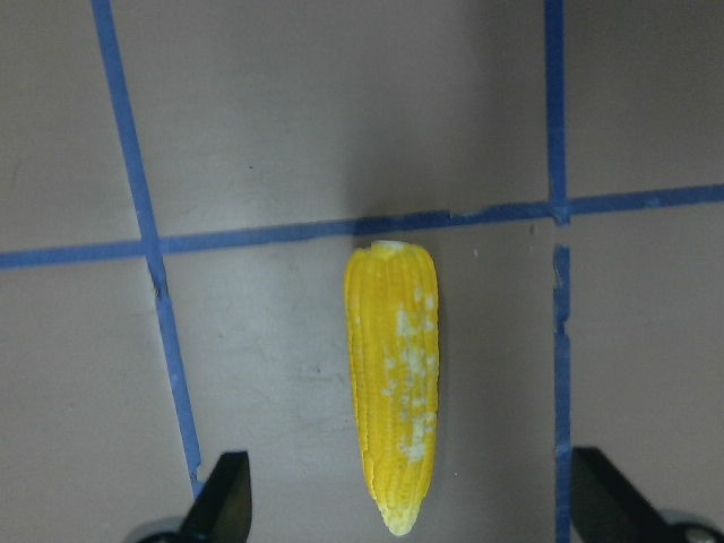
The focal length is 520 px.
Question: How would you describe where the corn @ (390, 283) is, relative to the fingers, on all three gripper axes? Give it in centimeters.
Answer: 0.0 cm to the left, then 4.0 cm up, then 11.2 cm forward

